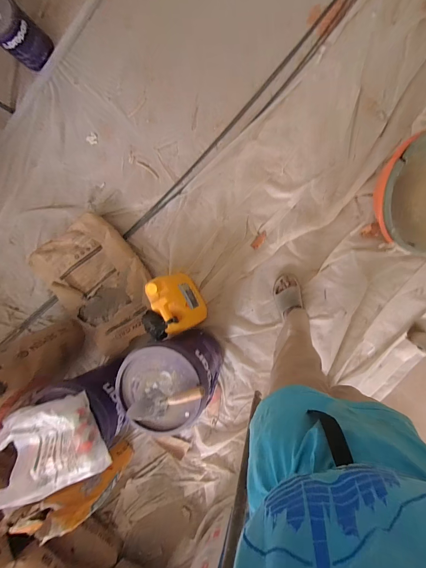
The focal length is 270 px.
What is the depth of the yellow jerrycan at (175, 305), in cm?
111.5
